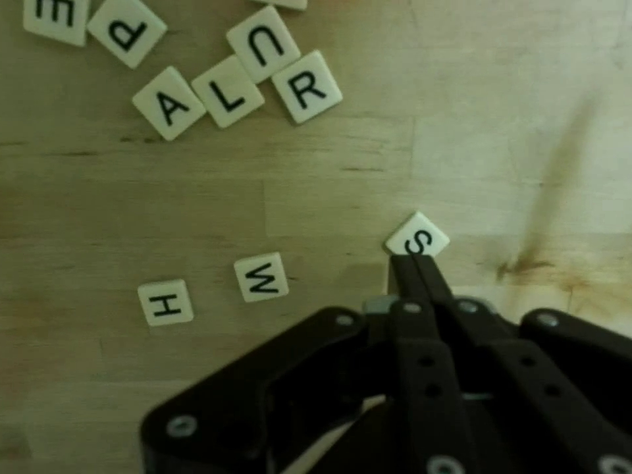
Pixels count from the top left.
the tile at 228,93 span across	2 centimetres
